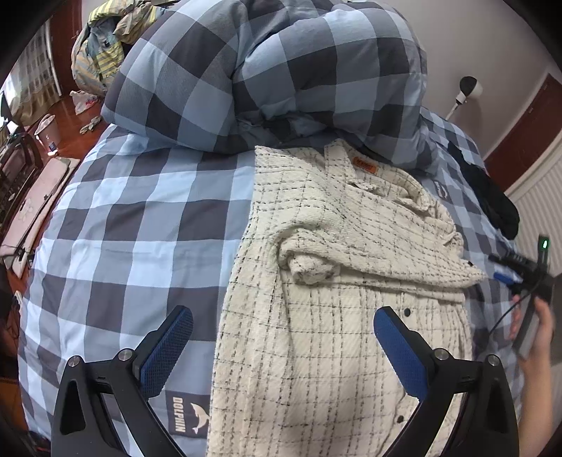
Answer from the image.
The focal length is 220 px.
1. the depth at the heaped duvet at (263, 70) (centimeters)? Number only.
25.1
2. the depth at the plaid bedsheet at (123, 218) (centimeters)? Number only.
29.7
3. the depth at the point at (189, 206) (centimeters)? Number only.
32.9
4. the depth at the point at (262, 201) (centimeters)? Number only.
31.5
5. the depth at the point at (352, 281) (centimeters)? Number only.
30.1
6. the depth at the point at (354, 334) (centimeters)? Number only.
27.8
